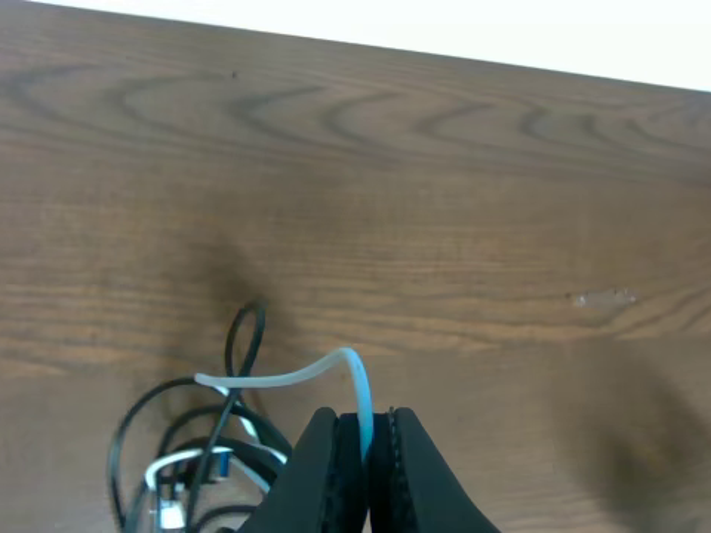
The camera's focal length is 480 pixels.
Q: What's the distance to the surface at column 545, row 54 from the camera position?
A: Estimated at 577 millimeters.
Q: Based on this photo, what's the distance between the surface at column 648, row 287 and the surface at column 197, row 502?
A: 516 millimeters or so.
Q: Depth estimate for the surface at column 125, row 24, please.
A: 476 millimeters from the camera.
